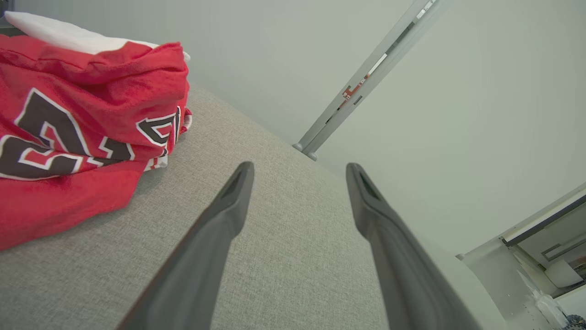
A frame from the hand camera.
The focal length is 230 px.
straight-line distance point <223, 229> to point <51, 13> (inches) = 38
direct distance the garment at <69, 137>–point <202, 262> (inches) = 7
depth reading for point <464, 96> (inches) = 27
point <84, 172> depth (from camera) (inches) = 6
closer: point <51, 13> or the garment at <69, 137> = garment at <69, 137>
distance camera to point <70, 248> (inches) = 6
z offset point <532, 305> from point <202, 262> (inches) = 90
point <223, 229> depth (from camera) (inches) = 3
